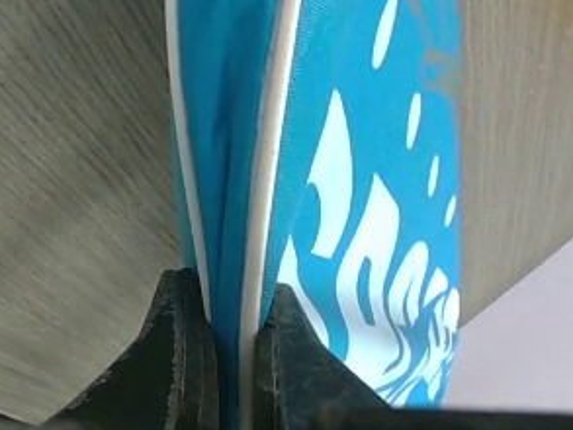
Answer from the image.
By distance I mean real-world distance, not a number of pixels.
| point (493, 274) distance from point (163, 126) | 56.0 cm |
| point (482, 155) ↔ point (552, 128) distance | 8.4 cm |
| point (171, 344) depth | 10.4 cm |
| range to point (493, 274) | 79.5 cm |
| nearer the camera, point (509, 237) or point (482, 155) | point (482, 155) |
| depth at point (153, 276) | 38.8 cm |
